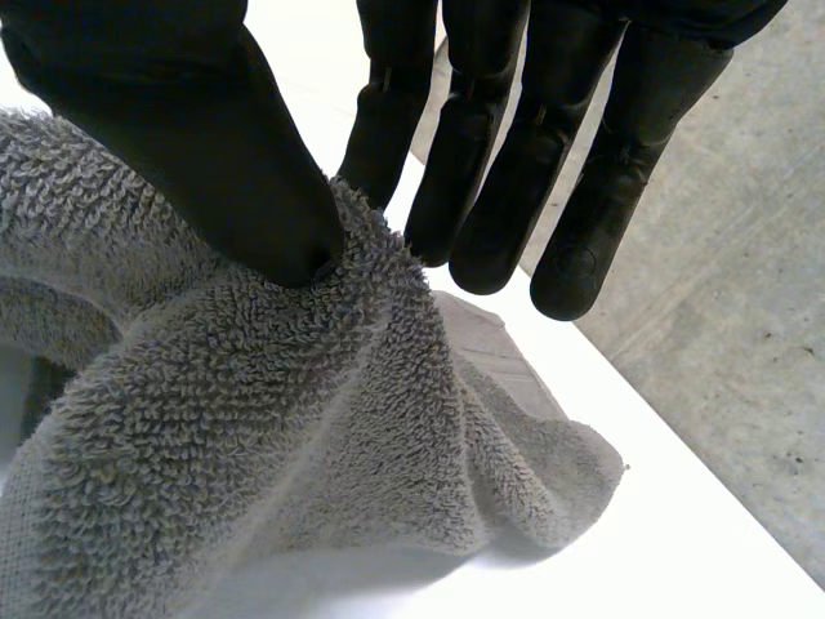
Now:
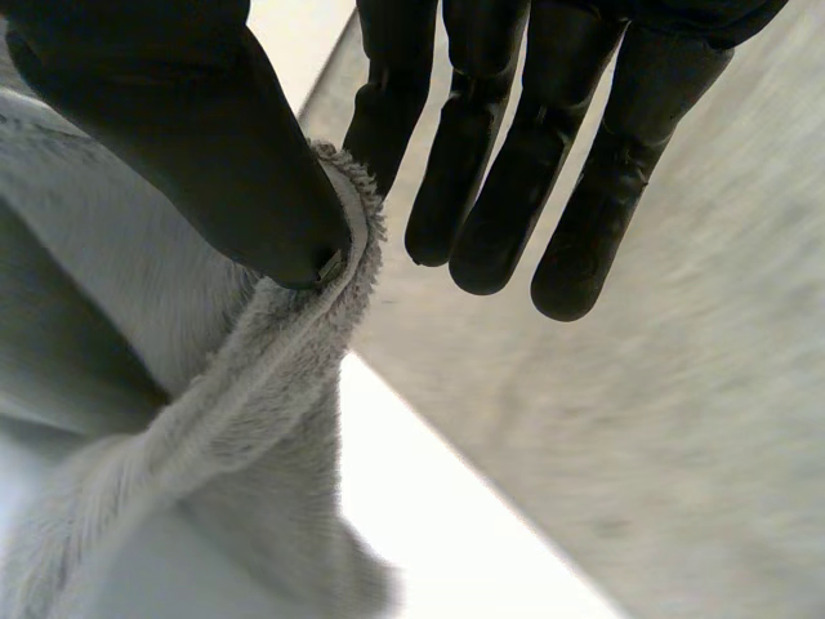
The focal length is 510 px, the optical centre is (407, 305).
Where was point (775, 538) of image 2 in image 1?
out of view
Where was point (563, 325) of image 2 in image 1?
[770, 241]
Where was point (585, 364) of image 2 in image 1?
[792, 286]
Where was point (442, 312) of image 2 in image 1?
hidden
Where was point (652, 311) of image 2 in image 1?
out of view
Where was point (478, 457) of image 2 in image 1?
[641, 374]
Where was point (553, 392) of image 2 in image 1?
[744, 314]
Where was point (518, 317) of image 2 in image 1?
[712, 230]
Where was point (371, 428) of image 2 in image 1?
[543, 326]
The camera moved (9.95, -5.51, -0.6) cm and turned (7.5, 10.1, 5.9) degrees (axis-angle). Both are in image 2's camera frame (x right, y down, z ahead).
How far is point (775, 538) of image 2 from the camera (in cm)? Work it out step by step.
Same point in image 1: out of view, so can't triangulate
Estimated depth ~ 50.7 cm
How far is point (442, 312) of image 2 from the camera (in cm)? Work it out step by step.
Same point in image 1: hidden, so can't triangulate
Estimated depth ~ 73.2 cm
